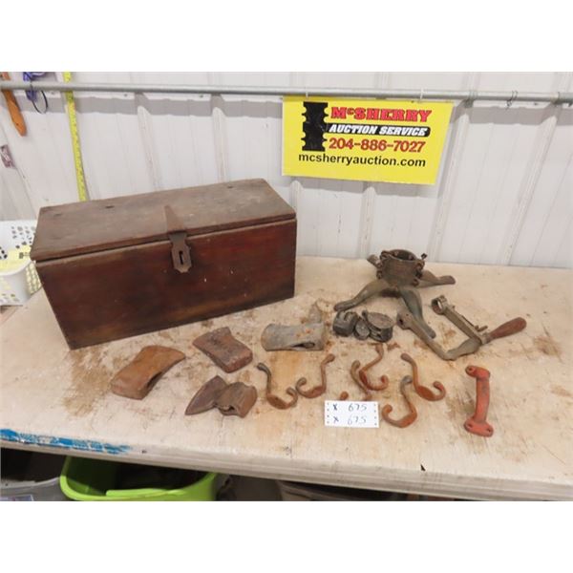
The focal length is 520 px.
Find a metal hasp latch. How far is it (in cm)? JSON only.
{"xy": [178, 242], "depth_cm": 134.6}
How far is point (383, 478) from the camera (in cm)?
115.3
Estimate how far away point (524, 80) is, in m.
1.48
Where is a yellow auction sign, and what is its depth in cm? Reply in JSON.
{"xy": [363, 137], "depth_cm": 158.0}
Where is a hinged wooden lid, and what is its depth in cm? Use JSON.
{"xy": [151, 218], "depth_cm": 142.9}
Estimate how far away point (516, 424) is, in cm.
122.7
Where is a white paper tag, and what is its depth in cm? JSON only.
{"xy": [351, 413], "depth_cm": 123.9}
